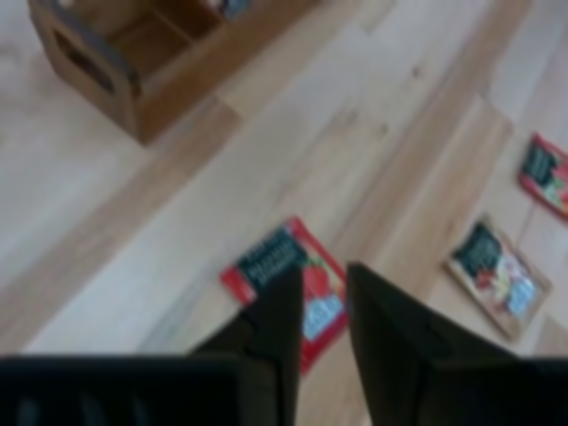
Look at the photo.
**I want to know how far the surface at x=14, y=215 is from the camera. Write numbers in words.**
twenty-two centimetres

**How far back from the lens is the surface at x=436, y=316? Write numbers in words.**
seven centimetres

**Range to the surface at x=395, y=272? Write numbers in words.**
twenty-six centimetres

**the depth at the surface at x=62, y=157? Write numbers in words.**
twenty-four centimetres

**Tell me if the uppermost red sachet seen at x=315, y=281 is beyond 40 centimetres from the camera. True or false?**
false

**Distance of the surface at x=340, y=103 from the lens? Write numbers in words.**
thirty centimetres

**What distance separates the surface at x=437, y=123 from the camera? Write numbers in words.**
thirty-two centimetres

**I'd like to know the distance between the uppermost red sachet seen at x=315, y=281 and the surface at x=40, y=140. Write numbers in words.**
nineteen centimetres

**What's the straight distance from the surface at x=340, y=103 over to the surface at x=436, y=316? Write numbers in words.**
twenty-five centimetres

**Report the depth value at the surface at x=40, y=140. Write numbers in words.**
twenty-four centimetres

